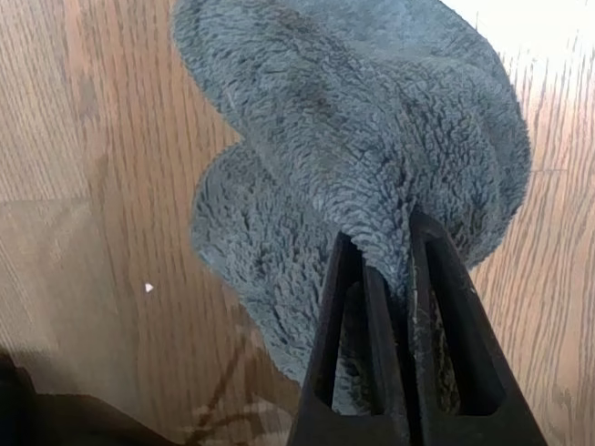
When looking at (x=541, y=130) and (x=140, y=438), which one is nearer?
(x=541, y=130)

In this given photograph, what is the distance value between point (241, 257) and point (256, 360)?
38.0 cm

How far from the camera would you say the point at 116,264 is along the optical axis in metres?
0.507

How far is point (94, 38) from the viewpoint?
44.3cm

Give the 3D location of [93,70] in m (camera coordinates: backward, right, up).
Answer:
(-0.451, -0.149, 0.112)

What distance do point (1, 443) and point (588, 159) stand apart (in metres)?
0.531

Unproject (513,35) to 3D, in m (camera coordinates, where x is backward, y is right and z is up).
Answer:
(-0.420, 0.156, 0.136)

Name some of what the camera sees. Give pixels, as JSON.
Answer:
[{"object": "cloth", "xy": [351, 123]}]

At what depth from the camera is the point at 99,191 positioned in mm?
485

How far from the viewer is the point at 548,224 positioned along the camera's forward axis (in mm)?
468

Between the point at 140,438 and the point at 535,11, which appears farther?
the point at 140,438

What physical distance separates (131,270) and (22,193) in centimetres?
10.3

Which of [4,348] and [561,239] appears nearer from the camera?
[561,239]

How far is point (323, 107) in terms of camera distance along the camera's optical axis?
0.150m

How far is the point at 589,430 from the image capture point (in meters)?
0.539

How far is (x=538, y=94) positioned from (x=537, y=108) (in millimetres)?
11

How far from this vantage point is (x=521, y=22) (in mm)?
416

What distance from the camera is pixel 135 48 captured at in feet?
1.455
